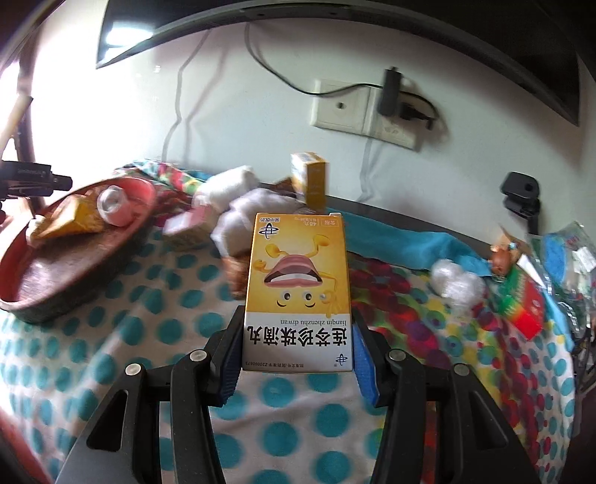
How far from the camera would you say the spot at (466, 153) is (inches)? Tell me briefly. Approximately 10.0 in.
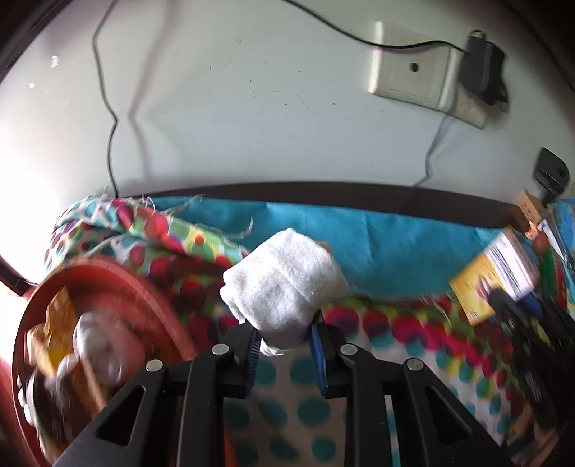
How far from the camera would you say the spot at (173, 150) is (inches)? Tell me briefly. Approximately 8.8 in.
